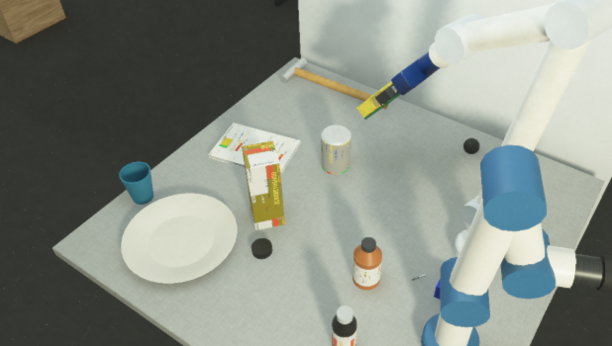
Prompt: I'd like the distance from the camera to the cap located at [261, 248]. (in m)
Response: I'd estimate 1.27 meters.

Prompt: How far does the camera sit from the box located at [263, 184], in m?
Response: About 1.23 meters from the camera.

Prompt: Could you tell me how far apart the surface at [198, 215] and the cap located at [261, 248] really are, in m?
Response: Close to 0.19 meters.

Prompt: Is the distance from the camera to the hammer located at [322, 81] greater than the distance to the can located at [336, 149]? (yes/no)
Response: yes

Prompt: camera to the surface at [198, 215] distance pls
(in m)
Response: 1.36 meters, roughly.

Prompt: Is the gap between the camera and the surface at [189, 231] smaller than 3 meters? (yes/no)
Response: yes

